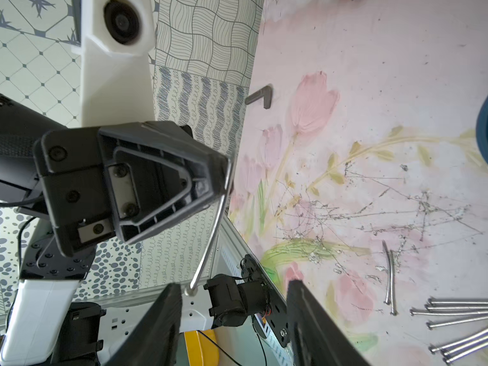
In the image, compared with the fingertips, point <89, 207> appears higher.
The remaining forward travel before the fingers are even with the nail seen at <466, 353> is 57mm.
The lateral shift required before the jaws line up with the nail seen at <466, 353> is 235mm to the right.
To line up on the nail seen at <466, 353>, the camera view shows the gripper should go down.
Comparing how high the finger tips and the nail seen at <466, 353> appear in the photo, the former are higher.
